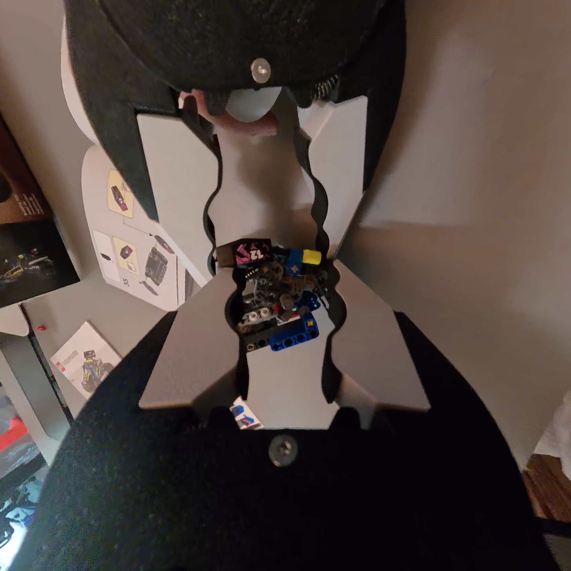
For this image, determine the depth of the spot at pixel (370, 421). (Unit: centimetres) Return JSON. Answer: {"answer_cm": 6.5}
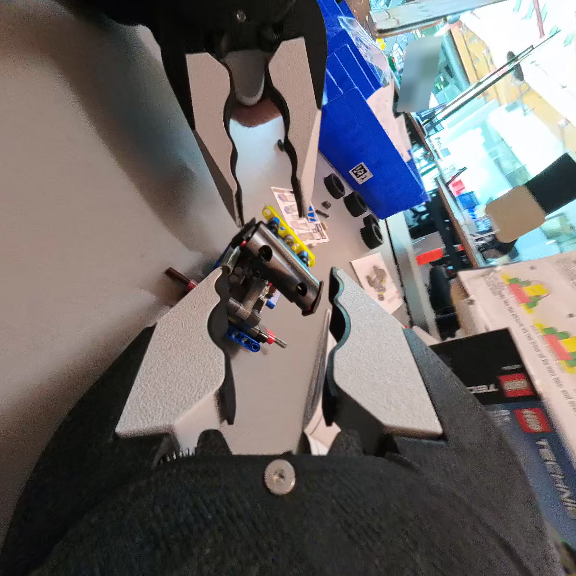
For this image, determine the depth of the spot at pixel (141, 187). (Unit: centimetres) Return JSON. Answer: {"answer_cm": 18.6}
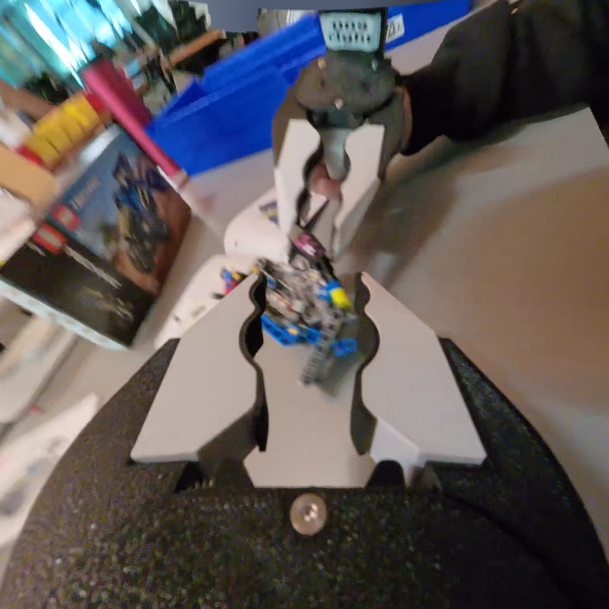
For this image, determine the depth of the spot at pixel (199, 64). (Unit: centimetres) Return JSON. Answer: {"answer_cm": 286.6}
